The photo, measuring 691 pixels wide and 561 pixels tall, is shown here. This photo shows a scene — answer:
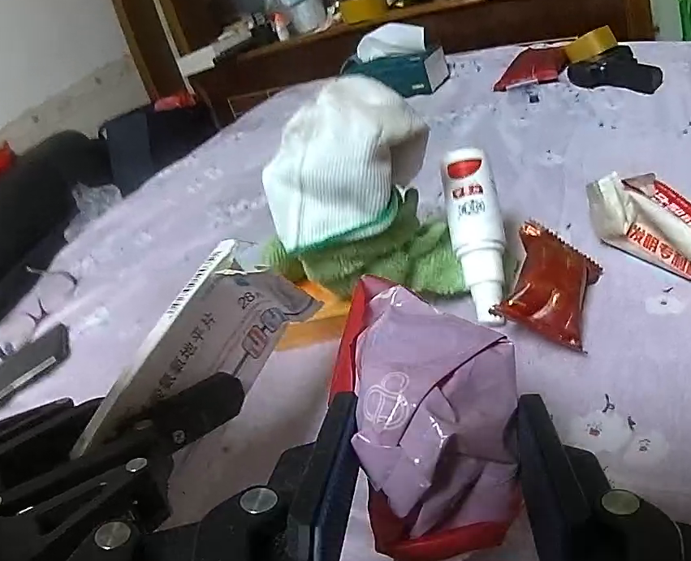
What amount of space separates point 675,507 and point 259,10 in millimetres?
1538

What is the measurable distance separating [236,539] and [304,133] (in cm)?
19.3

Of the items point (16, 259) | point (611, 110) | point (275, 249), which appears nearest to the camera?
point (275, 249)

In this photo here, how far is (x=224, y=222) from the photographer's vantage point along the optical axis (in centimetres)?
51.0

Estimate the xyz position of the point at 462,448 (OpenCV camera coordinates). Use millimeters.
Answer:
(25, 37, 103)

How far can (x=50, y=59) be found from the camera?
56.51 inches

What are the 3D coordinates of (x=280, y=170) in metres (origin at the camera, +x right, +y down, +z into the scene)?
(-0.032, -0.052, 0.236)

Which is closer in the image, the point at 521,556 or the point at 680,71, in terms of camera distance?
the point at 521,556

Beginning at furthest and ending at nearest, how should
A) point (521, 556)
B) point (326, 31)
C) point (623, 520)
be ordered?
point (326, 31)
point (521, 556)
point (623, 520)

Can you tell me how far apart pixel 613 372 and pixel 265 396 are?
7.34 inches

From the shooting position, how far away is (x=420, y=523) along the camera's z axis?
0.337 ft

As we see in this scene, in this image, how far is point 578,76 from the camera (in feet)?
1.653

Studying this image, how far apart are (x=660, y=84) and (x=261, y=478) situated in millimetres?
552

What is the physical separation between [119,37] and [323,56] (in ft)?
3.542

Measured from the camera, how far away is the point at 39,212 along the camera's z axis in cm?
127.6

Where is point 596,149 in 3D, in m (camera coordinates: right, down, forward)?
(0.209, -0.112, 0.374)

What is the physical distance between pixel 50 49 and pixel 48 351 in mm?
1543

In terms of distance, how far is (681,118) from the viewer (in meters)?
0.372

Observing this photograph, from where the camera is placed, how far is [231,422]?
0.892 feet

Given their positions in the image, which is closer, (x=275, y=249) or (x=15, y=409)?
(x=275, y=249)

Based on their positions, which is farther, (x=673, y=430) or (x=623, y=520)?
(x=673, y=430)

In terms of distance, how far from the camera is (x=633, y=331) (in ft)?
0.710

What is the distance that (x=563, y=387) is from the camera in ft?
0.686
